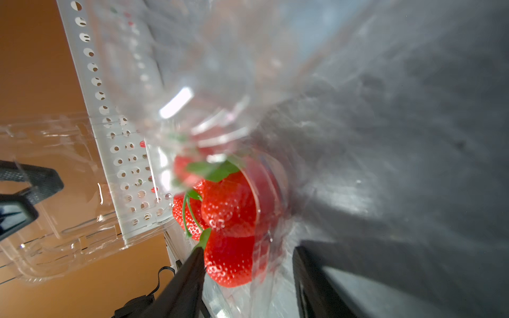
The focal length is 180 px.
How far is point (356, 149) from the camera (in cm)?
6.0
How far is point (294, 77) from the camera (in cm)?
7.3
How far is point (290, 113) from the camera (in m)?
0.078
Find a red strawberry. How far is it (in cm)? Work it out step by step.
Location: (228, 252)
Opposite edges: (226, 287), (230, 237)
Span in the image = sqrt((230 - 226)**2 + (287 - 237)**2) = 50 px
Actual span ~ 2.5 cm
Depth = focal length * actual span / span in the image = 180 * 2.5 / 50 = 9.0 cm
